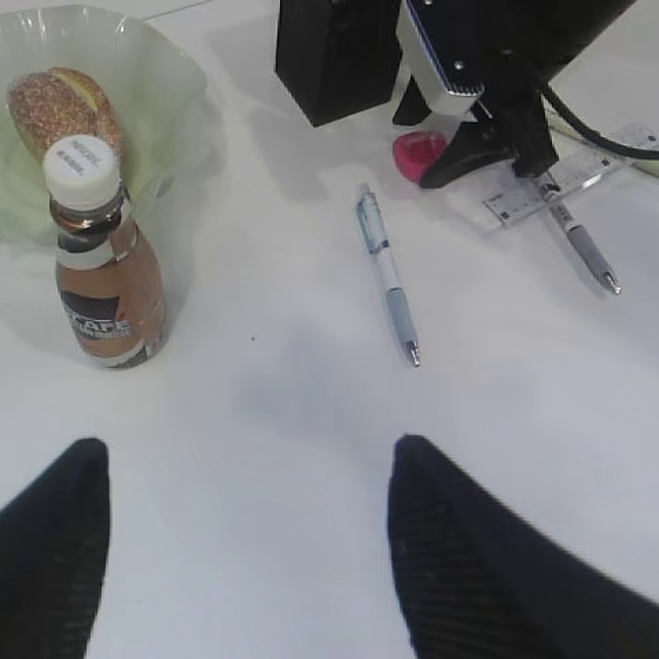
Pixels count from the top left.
<question>If a robot sorting these two by position mixed up its rule and ordered them left-to-right instead of right-to-left, which comes first, the bottle at (109, 282) or the blue pen at (368, 216)?</question>
<answer>the bottle</answer>
<question>Counting pixel columns from the left edge, does the blue pen at (368, 216) sit in a higher-numbered column than the bottle at (109, 282)?</question>
<answer>yes</answer>
